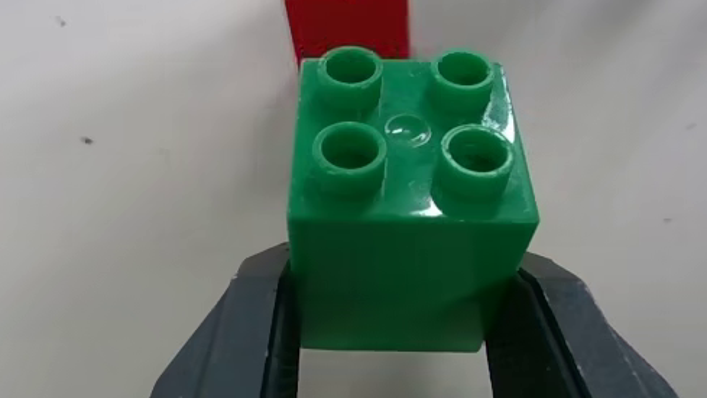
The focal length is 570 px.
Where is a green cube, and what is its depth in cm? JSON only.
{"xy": [415, 217], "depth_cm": 7.1}
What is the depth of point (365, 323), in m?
0.087
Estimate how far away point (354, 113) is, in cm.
8.3
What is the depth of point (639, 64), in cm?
16.5
